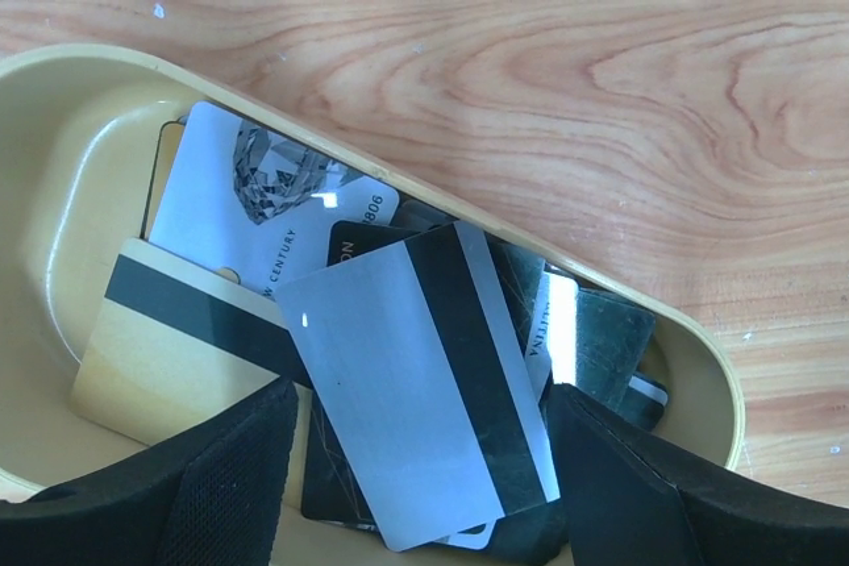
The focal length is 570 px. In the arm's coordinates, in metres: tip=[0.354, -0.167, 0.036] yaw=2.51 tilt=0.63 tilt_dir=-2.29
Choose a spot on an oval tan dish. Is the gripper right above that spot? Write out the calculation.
Oval tan dish: pixel (42, 138)
Where the gripper would land: (420, 390)
Offset right in the picture: about -0.095 m
Offset up in the picture: about 0.063 m
Picture right, in the arm's axes = (cos(yaw), sin(yaw)) = (cos(2.51), sin(2.51)) = (-0.807, 0.590)
Picture up, in the arm's axes = (-sin(yaw), cos(yaw)) = (-0.590, -0.807)
Move = offset right * picture right + offset up * picture up = -0.095 * (-0.807, 0.590) + 0.063 * (-0.590, -0.807) = (0.039, -0.107) m
Target = tip + move = (0.354, -0.167) + (0.039, -0.107) = (0.393, -0.274) m
Distance to move = sqrt(0.039^2 + (-0.107)^2) = 0.114 m
Lined up (within 0.02 m)? 0.114 >= 0.02, so no
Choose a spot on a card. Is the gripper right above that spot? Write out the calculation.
Card: pixel (399, 325)
Where the gripper would land: (420, 390)
Offset right in the picture: about -0.006 m
Offset up in the picture: about 0.018 m
Picture right, in the arm's axes = (cos(yaw), sin(yaw)) = (cos(2.51), sin(2.51)) = (-0.807, 0.590)
Picture up, in the arm's axes = (-sin(yaw), cos(yaw)) = (-0.590, -0.807)
Move = offset right * picture right + offset up * picture up = -0.006 * (-0.807, 0.590) + 0.018 * (-0.590, -0.807) = (-0.006, -0.018) m
Target = tip + move = (0.354, -0.167) + (-0.006, -0.018) = (0.348, -0.185) m
Distance to move = sqrt((-0.006)^2 + (-0.018)^2) = 0.019 m
Lined up (within 0.02 m)? 0.019 < 0.02, so yes
